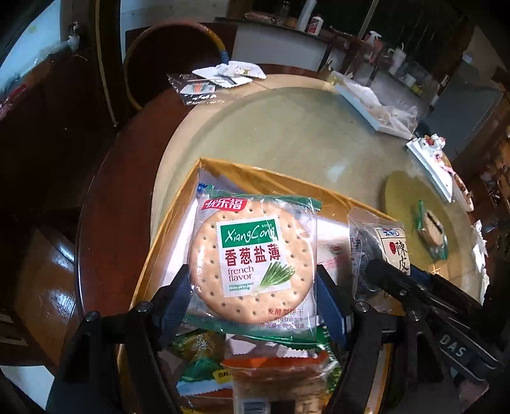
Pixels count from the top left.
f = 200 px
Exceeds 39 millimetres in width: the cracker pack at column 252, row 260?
yes
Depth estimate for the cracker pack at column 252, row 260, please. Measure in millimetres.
105 millimetres or so.
